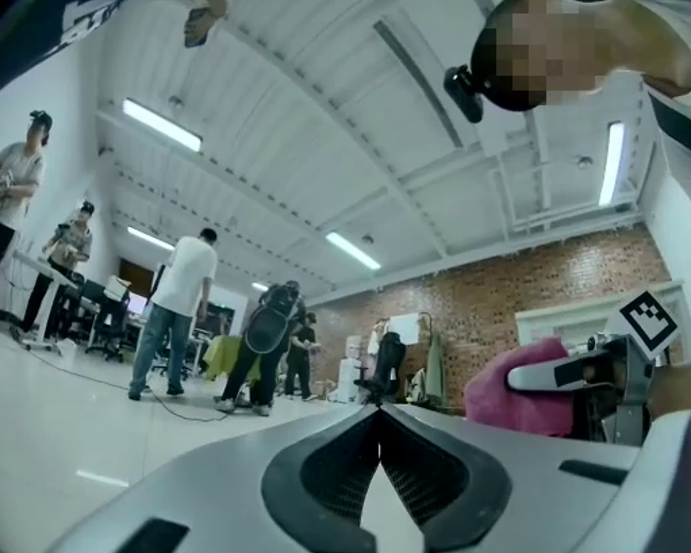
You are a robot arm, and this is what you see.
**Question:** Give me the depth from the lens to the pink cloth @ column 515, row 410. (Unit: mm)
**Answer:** The camera is 142 mm from the pink cloth @ column 515, row 410.

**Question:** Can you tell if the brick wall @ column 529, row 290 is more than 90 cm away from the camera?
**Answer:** Yes.

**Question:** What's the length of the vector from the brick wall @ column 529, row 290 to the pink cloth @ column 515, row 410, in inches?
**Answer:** That's roughly 126.2 in.

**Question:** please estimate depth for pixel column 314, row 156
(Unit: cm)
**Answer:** Roughly 251.5 cm.

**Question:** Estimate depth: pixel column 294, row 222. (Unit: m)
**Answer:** Its depth is about 3.475 m.

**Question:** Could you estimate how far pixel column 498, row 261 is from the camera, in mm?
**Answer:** It's 2770 mm away.

